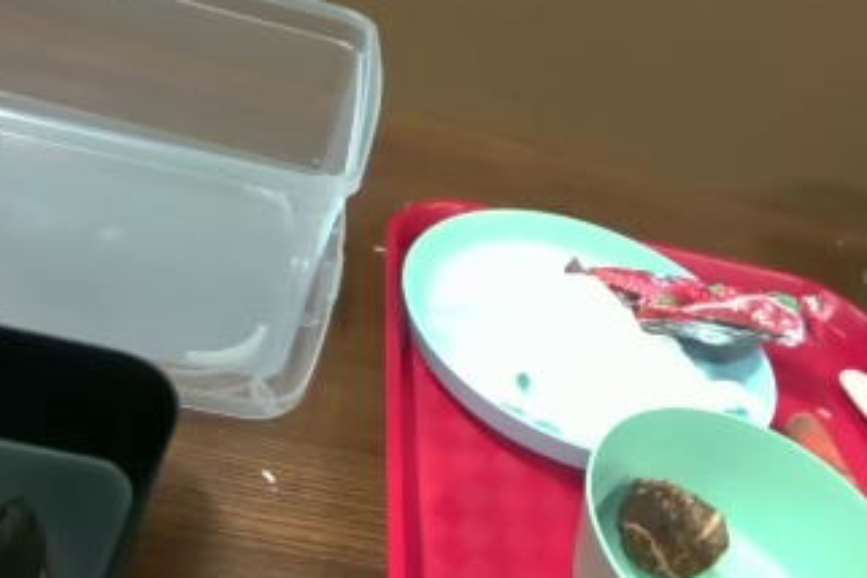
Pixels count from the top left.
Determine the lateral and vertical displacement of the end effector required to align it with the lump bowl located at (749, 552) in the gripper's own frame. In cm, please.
Right: 10.2 centimeters, down: 18.0 centimeters.
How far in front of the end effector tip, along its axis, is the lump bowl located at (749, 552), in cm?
17.2 centimeters.
